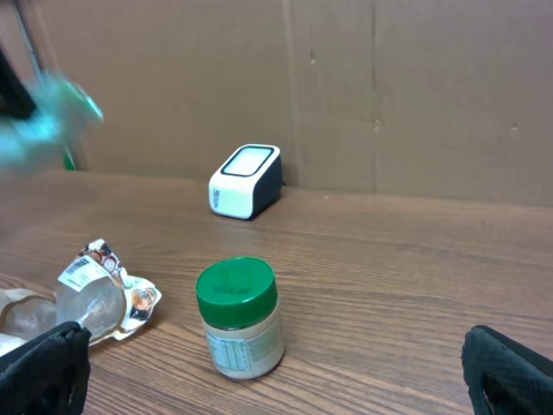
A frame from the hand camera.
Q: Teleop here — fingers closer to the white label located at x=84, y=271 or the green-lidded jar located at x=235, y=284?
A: The green-lidded jar, it's closer.
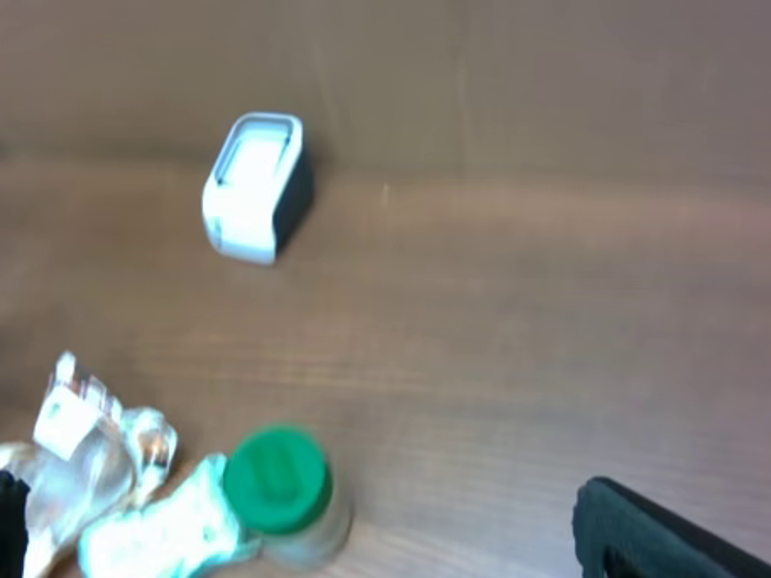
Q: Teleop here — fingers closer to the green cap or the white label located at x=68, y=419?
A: The green cap, it's closer.
